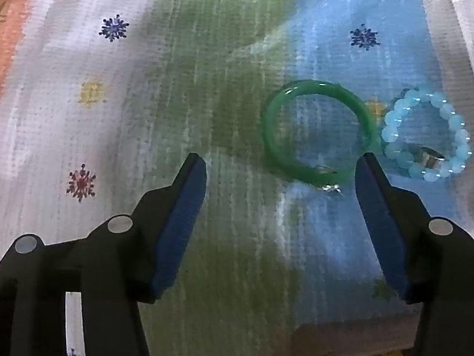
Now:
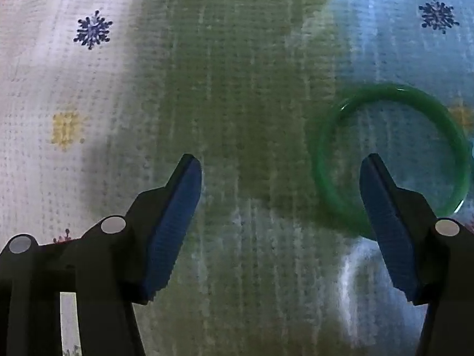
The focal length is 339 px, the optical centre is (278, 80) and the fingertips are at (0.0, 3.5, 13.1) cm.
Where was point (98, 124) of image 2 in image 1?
[117, 90]
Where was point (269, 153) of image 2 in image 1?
[233, 120]
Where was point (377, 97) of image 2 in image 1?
[313, 91]
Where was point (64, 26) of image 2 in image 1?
[92, 23]
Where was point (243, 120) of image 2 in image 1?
[217, 97]
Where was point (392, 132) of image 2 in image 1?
[321, 115]
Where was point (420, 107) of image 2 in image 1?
[344, 100]
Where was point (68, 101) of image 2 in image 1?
[95, 74]
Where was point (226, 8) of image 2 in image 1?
[212, 23]
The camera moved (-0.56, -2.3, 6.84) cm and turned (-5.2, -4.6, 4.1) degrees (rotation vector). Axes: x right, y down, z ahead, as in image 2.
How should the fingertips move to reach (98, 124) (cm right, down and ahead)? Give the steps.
Same point in image 1: (117, 90)
Lens distortion: large, but it mostly cancels out here
Without the rotation = (117, 90) rotated by (5.2, 4.6, -4.1) degrees = (149, 70)
Shift in y = 70 - 124 = -54 px
Pixels from centre = 70 - 80 = -10 px
Depth = (focal length * move down - pixels from centre * move ahead) / shift = (339 * (-2.3) - (-10) * 6.84) / (-54) = (-779.7 - (-68.4)) / (-54) = -711.3 / (-54) = 13.2 cm
Right of the camera ~ -7.9 cm
Down from the camera ~ 1.9 cm
From the fingertips = (right, down, depth) - fingertips = (-7.9, 1.9, 13.2) - (0.0, 3.5, 13.1) = (-7.9, -1.6, 0.1) cm
Is that point where the fingertips would close? no
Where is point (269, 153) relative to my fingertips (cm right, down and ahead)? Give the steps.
Same point in image 1: (233, 120)
Lens distortion: small
Without the rotation = (233, 120) rotated by (5.2, 4.6, -4.1) degrees = (263, 91)
Shift in y = 91 - 153 = -62 px
Pixels from centre = 91 - 80 = 11 px
Depth = (focal length * move down - pixels from centre * move ahead) / shift = (339 * (-2.3) - 11 * 6.84) / (-62) = (-779.7 - 75.24) / (-62) = -854.94 / (-62) = 13.8 cm
Right of the camera = (x - centre x) * depth / focal length = (269 - 278) * 13.8 / 339 = -0.4 cm
Down from the camera = (y - centre y) * depth / focal length = (153 - 80) * 13.8 / 339 = 3.0 cm
From the fingertips = (right, down, depth) - fingertips = (-0.4, 3.0, 13.8) - (0.0, 3.5, 13.1) = (-0.4, -0.5, 0.7) cm
Is that point where the fingertips would close? maybe
